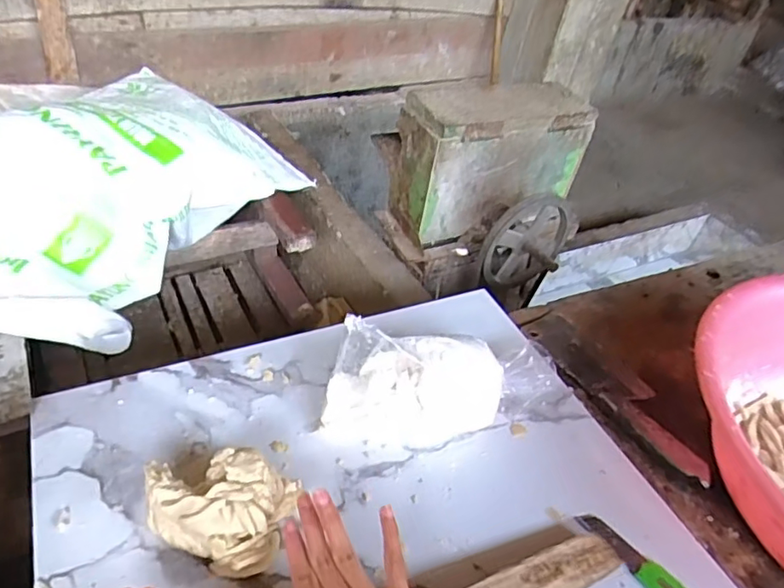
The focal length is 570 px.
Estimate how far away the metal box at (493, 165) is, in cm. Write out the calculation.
Opposite edges: (396, 124), (595, 124)
Physical span ≈ 37.5 cm
Apparent span = 595 - 396 = 199 px
Distance from the camera = focal length · physical span / apparent span = 570 · 37.5 / 199 = 107.4 cm
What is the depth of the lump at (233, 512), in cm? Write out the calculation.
Opposite edges: (144, 489), (302, 489)
Physical span ≈ 12.2 cm
Apparent span = 302 - 144 = 158 px
Distance from the camera = focal length · physical span / apparent span = 570 · 12.2 / 158 = 44.0 cm
